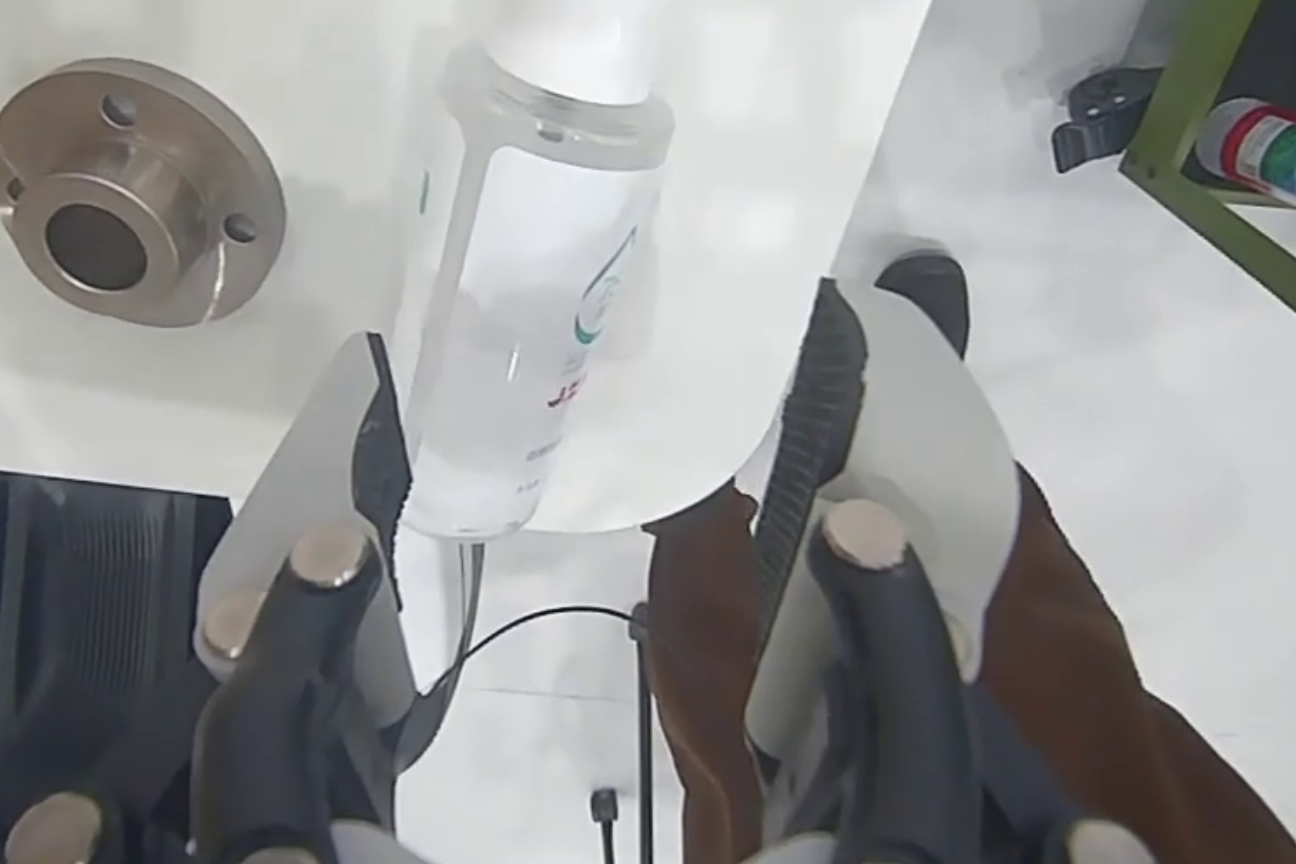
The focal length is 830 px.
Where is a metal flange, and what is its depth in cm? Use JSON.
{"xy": [132, 195], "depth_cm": 14.7}
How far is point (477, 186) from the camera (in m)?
0.128
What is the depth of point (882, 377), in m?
0.105
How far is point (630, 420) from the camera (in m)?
0.205
